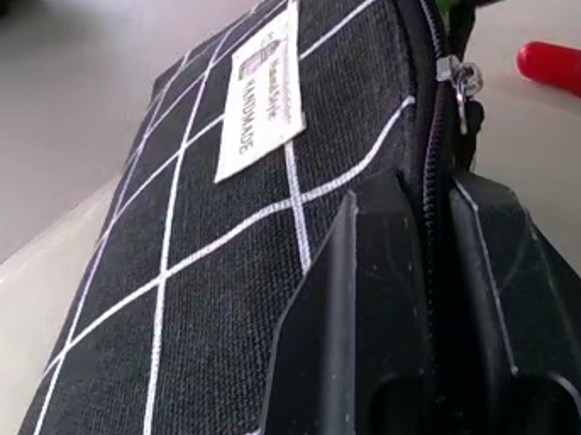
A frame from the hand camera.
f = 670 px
<question>Looking at this photo, what's the depth of pixel <515, 324>, in centimeters? Digits only.</question>
<answer>6</answer>
<question>Let me know the depth of pixel <126, 359>. In centimeters, please. Digits only.</question>
<answer>14</answer>
<question>How far is pixel <327, 153> from me, looking through this camera, in centimeters? Digits only.</question>
<answer>13</answer>
<question>Depth estimate for pixel <268, 313>, please. In centimeters, please. Digits only.</question>
<answer>11</answer>
<question>Out of pixel <348, 88> and pixel <66, 305>, which one is the farther away?</question>
<answer>pixel <66, 305></answer>
<question>Can you tell how far pixel <88, 187> is from the camera, in centimeters? Digits only.</question>
<answer>25</answer>
<question>What's the 3D distance pixel <66, 305> to pixel <348, 88>, in centimeters? Digits only.</question>
<answer>11</answer>
